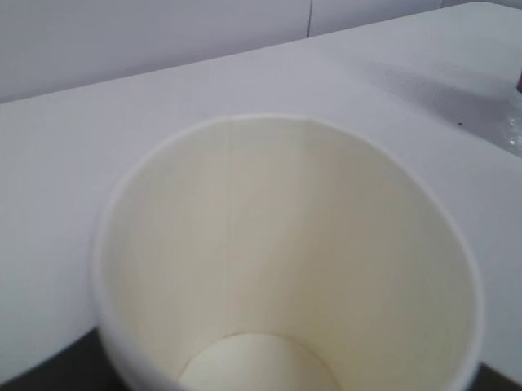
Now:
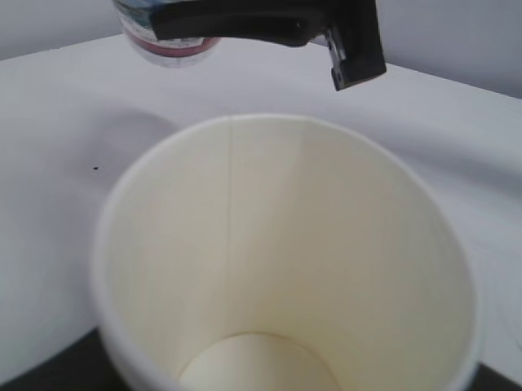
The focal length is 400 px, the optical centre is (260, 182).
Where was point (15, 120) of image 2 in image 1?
[367, 80]
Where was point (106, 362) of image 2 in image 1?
on the gripper
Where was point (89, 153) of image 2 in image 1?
[443, 110]
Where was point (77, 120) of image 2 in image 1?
[415, 83]
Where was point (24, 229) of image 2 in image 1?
[430, 160]
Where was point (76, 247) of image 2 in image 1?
[484, 180]
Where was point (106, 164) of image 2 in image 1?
[464, 120]
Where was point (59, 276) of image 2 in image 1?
[485, 199]
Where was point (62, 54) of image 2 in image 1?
[368, 31]
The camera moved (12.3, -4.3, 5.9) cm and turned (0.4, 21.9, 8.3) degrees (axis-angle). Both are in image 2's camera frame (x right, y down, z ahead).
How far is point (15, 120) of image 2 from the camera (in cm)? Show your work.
Match in image 1: (367, 80)
Lens distortion: small
Without the rotation = (367, 80) rotated by (-0.4, -21.9, -8.3) degrees = (197, 82)
Shift in x = 197 − 15 = 182 px
Pixels from centre = 197 − 260 = -63 px
Depth = (focal length × move right − pixels from centre × move ahead) ÷ shift = (400 × 12.3 − (-63) × 5.9) ÷ 182 = (4920 − (-371.7)) ÷ 182 = 5291.7 ÷ 182 = 29.1 cm
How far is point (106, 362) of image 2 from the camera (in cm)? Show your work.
Match in image 1: it moves with the camera, so can't triangulate
Estimated depth ≈ 7.2 cm
